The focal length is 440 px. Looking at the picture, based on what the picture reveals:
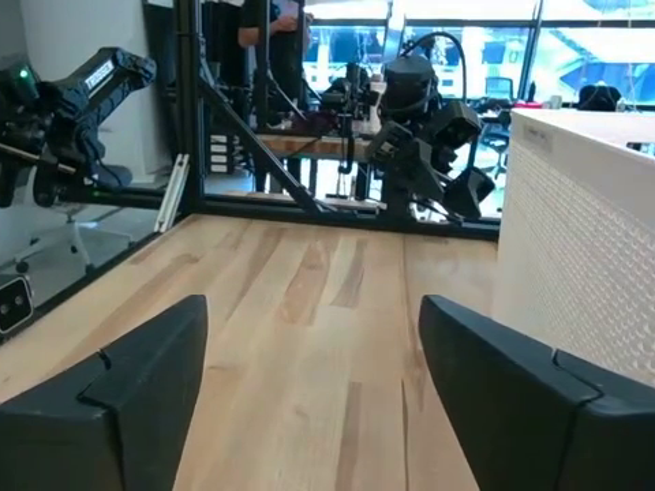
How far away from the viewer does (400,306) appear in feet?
1.701

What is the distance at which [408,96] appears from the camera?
58.7 cm

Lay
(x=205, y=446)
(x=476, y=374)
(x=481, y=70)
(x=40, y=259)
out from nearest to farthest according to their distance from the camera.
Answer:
1. (x=476, y=374)
2. (x=205, y=446)
3. (x=40, y=259)
4. (x=481, y=70)

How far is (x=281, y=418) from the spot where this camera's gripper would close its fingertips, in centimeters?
25.3

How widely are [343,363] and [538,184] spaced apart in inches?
8.56

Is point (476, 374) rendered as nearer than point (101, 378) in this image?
No

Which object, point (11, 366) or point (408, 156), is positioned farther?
point (408, 156)

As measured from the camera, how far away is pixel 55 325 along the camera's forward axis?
0.419 metres

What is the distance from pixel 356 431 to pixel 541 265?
181 millimetres

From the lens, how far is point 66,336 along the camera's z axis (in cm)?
40.6

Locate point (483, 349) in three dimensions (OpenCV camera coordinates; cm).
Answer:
(2.8, 1.9, 8.4)

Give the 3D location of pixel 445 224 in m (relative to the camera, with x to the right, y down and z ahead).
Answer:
(0.191, -0.035, 0.749)

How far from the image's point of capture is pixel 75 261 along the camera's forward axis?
8.052ft

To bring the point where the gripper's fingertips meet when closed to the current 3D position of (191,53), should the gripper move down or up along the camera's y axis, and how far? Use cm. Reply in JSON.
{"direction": "up", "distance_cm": 33.1}

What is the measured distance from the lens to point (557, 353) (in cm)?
7.9

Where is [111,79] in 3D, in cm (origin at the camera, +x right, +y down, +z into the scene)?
(-40.0, -30.7, 78.3)

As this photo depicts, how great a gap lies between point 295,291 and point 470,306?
0.203m

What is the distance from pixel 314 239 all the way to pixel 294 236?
0.113ft

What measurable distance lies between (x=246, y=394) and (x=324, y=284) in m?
0.225

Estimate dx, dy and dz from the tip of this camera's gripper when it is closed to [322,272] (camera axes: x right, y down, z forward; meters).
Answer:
(-0.007, 0.016, 0.480)

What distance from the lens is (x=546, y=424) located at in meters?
0.070

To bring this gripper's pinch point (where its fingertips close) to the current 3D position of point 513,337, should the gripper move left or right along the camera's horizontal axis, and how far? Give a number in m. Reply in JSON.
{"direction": "right", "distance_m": 0.035}

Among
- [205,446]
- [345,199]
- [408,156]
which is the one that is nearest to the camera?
[205,446]

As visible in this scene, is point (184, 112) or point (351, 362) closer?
point (351, 362)

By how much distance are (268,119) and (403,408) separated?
5.954 feet

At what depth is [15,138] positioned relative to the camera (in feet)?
2.279

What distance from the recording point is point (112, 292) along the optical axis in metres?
0.493
